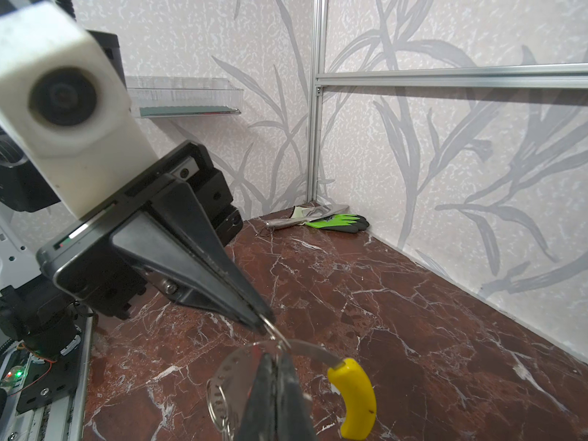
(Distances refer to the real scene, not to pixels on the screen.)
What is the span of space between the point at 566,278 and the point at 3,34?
2.265 ft

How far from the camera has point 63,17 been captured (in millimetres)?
65

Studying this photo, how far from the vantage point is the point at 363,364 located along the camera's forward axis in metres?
0.416

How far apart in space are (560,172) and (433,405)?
40.4 centimetres

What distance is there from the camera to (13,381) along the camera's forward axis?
346 millimetres

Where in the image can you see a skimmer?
(312,350)

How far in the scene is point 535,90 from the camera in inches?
17.64

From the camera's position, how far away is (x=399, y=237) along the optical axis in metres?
0.726

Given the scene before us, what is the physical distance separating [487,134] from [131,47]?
78.7 centimetres

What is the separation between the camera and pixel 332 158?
880mm

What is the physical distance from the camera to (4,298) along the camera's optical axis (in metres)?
0.299

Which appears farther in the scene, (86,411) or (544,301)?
(544,301)

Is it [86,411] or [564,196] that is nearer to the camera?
[86,411]

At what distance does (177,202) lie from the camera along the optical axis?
0.120m

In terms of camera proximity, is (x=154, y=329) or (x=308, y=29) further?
(x=308, y=29)

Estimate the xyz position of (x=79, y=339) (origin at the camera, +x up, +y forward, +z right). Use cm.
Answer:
(-19.9, 40.9, -38.4)

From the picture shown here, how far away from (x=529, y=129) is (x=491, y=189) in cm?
11.0

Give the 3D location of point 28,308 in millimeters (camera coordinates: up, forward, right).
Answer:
(-117, 316, -376)
